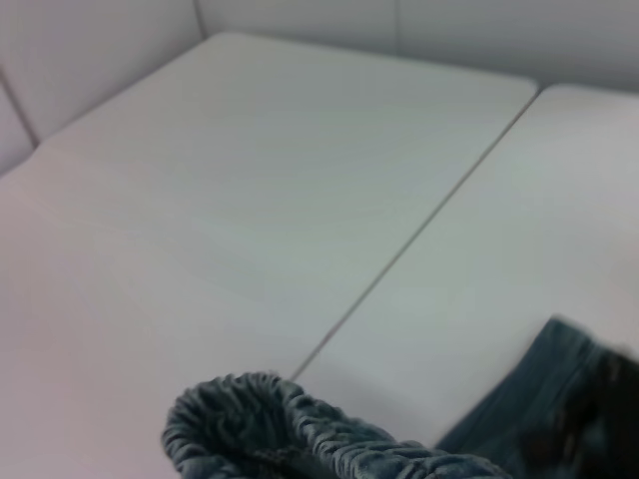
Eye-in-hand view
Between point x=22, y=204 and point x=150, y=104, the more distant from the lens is point x=150, y=104.
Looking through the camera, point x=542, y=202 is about 61.4 centimetres away.
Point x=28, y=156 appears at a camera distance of 84.8 centimetres.
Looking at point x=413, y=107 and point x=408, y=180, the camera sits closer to point x=408, y=180.
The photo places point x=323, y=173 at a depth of 71.3 centimetres.
